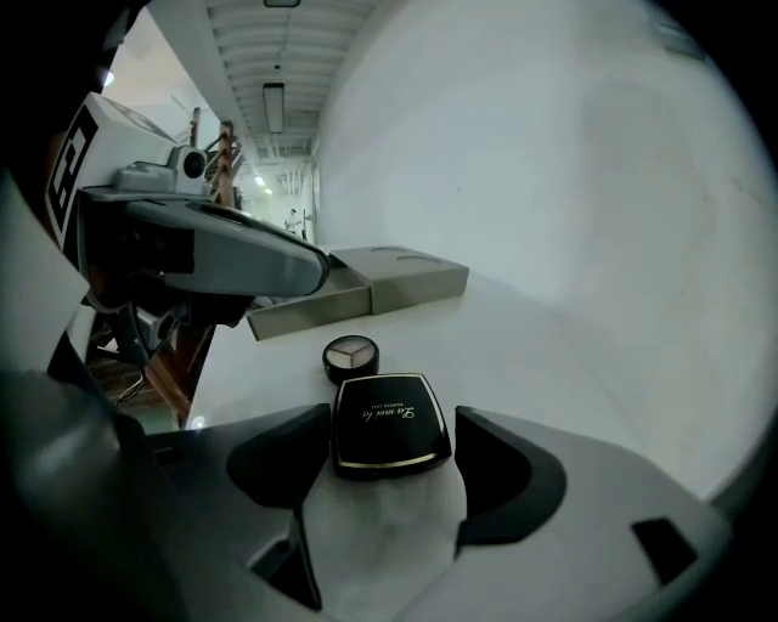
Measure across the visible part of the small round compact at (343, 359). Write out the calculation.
Actual size ≈ 4.5 cm
Edges: (325, 366), (377, 348)
Apparent size = sqrt((377 - 325)^2 + (366 - 348)^2) = 55 px
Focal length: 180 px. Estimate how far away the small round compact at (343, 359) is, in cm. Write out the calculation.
Distance = focal length * actual size / apparent size = 180 * 4.5 / 55 = 14.7 cm
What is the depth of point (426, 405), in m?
0.108
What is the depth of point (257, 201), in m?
3.048
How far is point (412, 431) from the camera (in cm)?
9.7
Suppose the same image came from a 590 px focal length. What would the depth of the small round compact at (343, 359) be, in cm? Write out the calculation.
Distance = focal length * actual size / apparent size = 590 * 4.5 / 55 = 48.3 cm
